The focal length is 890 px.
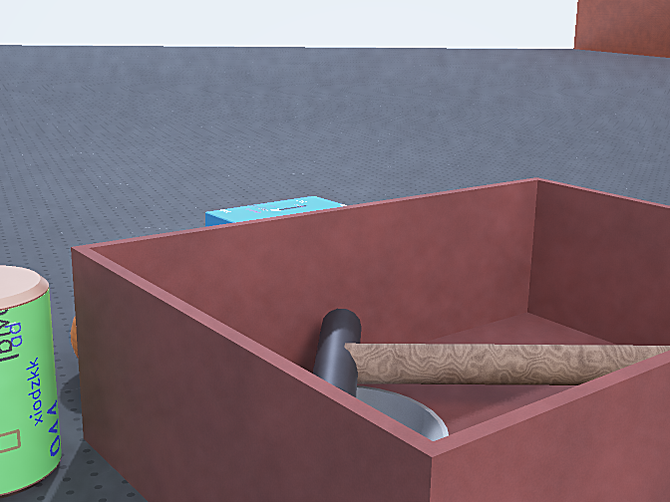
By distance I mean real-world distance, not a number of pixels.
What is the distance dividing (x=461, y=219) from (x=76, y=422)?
317 mm

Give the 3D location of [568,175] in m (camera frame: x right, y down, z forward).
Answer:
(0.375, -0.121, 1.408)

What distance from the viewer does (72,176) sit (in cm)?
131.9

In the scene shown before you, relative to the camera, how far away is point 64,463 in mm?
514

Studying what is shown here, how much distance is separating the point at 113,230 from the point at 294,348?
1.553ft

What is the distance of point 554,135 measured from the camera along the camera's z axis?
72.60 inches

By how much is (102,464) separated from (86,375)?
0.171ft

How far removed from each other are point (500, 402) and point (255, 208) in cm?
32.1

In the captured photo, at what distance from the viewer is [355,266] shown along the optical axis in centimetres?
63.2

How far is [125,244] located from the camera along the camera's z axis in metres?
0.522

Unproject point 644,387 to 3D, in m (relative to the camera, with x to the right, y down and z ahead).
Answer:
(0.124, 0.055, 0.350)

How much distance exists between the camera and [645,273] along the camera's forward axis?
66.1cm

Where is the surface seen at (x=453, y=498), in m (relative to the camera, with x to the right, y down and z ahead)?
(0.039, 0.082, 0.291)

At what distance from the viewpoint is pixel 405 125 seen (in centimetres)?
195.8

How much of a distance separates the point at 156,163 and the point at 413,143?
1.680 ft

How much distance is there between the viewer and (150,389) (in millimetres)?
451

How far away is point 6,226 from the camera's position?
103.2 cm
